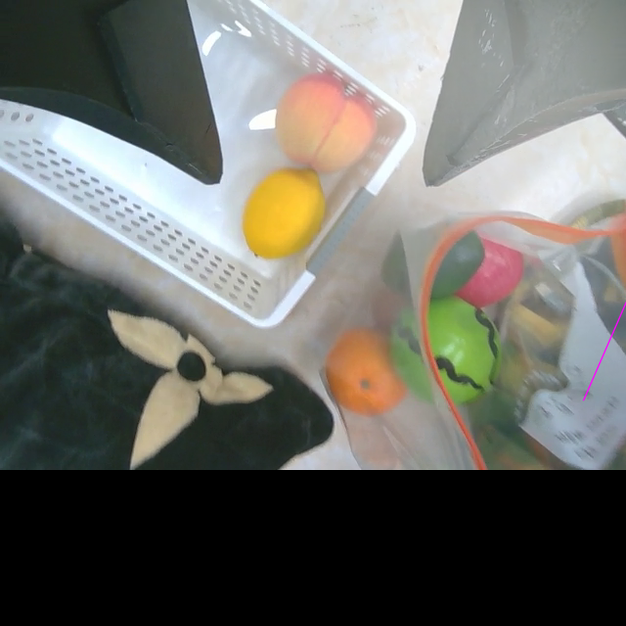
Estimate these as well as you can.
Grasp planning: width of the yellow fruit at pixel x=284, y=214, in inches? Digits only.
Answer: 2.8
